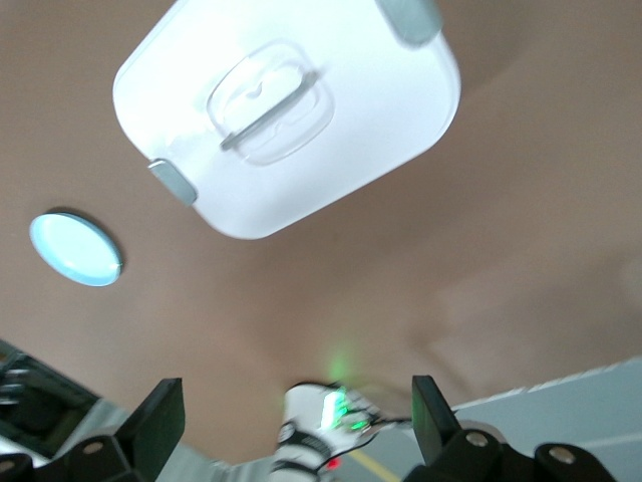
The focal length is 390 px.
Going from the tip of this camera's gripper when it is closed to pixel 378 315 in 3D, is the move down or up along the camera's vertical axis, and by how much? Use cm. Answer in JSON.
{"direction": "down", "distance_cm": 8.3}

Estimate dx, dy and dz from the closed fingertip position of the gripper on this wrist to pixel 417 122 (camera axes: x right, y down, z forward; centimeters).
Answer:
(10.1, -17.5, 20.6)

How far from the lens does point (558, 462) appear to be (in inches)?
3.64

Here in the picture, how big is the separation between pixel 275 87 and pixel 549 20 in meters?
0.32

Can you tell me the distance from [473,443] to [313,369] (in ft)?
2.79

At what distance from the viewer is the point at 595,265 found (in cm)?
59.5

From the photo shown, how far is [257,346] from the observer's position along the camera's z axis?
35.68 inches

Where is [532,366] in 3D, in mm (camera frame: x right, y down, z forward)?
(411, 243, 758)

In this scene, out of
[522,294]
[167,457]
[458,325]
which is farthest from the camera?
[458,325]

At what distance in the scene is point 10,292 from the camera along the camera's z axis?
0.99 metres

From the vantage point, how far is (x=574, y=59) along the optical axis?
44.1 centimetres

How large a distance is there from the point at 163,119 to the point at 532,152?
46.1cm

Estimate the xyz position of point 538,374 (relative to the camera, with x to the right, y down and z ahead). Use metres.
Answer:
(0.429, 0.262, 0.768)

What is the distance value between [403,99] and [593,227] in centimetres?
39.0

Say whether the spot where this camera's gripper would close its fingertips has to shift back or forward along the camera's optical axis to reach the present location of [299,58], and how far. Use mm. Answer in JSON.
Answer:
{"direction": "forward", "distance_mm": 190}

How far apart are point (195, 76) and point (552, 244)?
1.788 ft

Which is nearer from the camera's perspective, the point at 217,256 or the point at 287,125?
the point at 287,125

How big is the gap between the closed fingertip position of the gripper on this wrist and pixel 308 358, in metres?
0.76

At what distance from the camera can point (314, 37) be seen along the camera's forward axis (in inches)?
13.40

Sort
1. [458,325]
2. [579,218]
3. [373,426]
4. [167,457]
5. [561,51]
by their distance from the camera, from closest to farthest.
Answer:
[167,457] → [561,51] → [579,218] → [458,325] → [373,426]

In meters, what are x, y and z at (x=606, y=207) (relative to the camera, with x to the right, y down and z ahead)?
(0.395, -0.049, 0.536)

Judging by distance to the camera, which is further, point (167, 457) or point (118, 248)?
point (118, 248)

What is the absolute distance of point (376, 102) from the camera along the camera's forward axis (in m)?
0.36

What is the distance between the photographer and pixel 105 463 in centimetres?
9.7

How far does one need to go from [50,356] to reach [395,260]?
3.657ft

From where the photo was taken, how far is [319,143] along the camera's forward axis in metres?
0.40

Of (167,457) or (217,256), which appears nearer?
(167,457)
